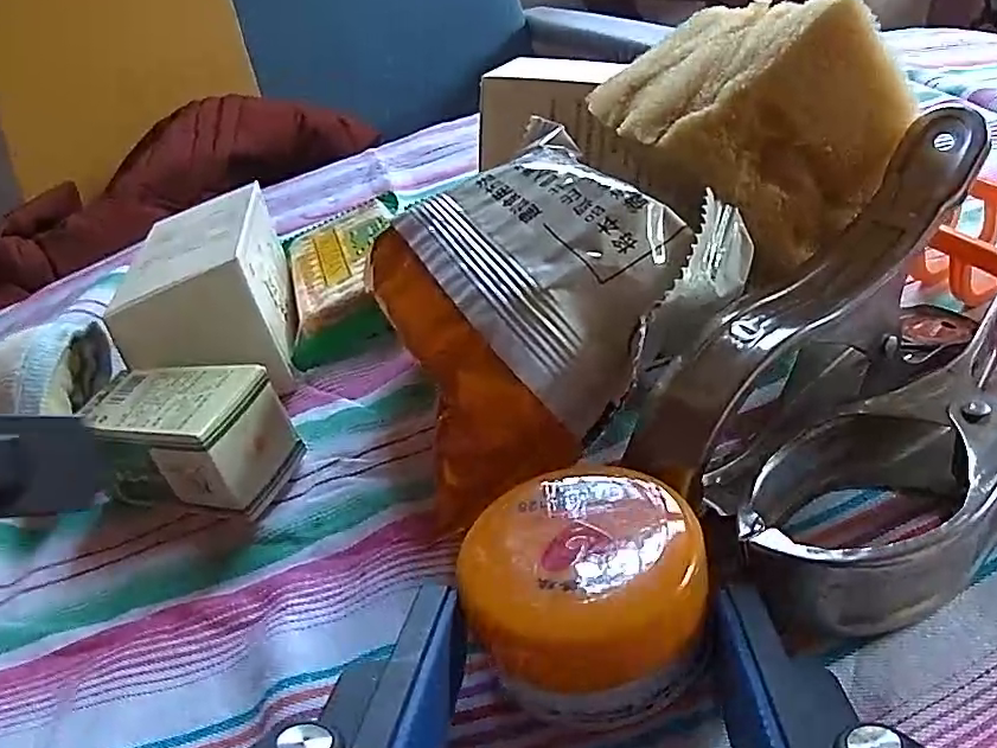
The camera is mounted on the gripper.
gripper opening for the orange round jar: 37 millimetres
viewer distance to the orange round jar: 106 millimetres
straight-line distance the orange round jar at (x=583, y=568) to the yellow sponge at (x=765, y=113): 102 millimetres
